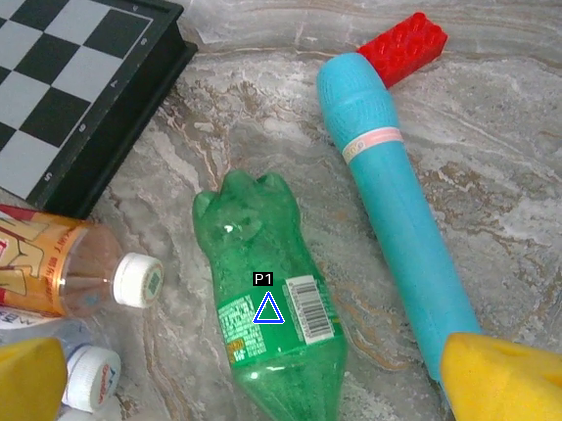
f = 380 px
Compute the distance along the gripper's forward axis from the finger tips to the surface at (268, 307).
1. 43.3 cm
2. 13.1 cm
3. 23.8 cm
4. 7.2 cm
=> 4
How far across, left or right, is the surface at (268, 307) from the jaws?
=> Right: 0.8 cm
